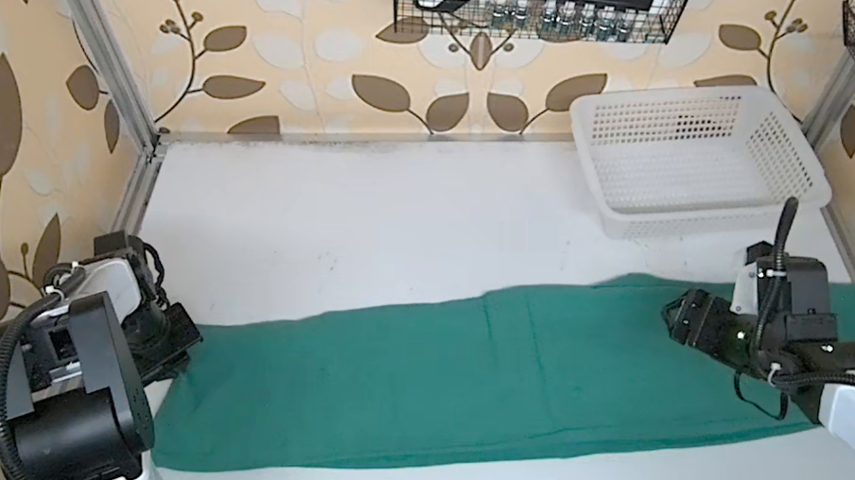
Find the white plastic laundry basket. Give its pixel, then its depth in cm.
(714, 159), 119.8 cm
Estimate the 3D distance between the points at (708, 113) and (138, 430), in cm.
100.1
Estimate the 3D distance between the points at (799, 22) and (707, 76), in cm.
15.4
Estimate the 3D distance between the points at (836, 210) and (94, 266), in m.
1.14
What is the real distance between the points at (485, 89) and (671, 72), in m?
0.31
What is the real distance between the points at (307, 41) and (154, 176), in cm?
35.7
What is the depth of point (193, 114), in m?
1.24
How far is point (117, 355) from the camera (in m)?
0.52
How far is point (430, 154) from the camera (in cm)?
123.1
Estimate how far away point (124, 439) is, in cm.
50.4
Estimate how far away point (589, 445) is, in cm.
88.7
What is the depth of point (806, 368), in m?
0.62
